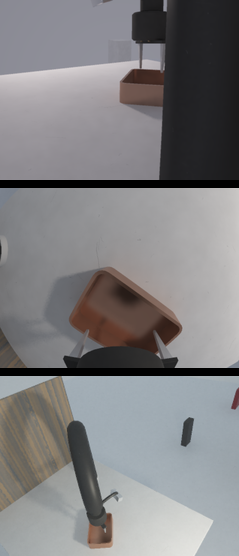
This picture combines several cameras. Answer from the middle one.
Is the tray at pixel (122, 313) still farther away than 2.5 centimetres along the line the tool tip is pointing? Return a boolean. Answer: True
